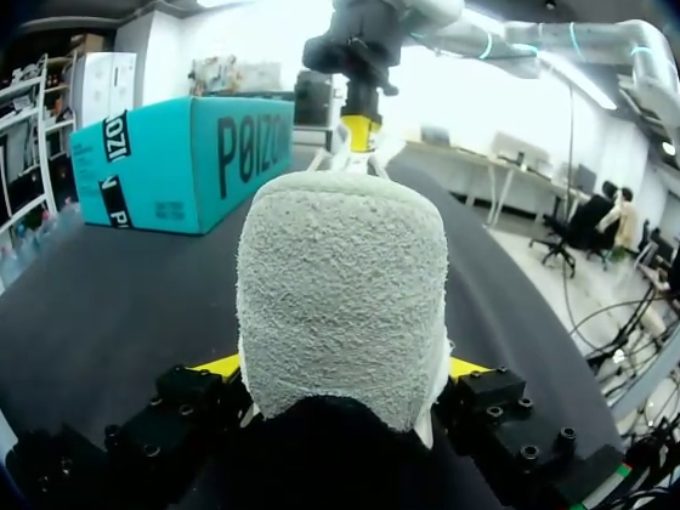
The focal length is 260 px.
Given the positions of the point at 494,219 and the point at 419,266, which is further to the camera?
the point at 494,219

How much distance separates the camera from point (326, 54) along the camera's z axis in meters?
0.216

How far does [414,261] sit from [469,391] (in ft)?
0.167

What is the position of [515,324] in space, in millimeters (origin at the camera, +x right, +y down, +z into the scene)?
(160, 63, 188)

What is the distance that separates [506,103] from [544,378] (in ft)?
11.870

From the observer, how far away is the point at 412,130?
267.7 cm

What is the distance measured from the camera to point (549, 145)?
2527mm

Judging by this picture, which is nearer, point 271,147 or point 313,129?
point 271,147

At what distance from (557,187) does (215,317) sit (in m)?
3.793

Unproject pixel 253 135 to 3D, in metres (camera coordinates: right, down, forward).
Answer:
(-0.133, -0.184, 0.347)

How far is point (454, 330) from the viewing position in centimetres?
18.1

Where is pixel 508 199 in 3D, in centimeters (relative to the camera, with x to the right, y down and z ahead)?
(247.9, -83.1, 314.4)

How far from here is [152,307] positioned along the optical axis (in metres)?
0.163

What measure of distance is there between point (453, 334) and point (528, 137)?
3.827 metres

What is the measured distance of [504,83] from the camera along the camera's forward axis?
2.209m

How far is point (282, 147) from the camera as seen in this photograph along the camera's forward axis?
504mm

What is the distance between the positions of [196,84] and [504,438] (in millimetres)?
3847

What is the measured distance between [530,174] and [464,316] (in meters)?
3.283

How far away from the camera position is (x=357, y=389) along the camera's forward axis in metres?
0.061

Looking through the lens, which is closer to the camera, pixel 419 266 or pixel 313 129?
pixel 419 266

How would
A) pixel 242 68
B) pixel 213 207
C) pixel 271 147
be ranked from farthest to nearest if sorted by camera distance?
pixel 242 68 > pixel 271 147 > pixel 213 207

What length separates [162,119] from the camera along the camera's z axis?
0.192 meters

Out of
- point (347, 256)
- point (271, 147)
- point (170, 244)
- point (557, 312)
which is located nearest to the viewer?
point (347, 256)
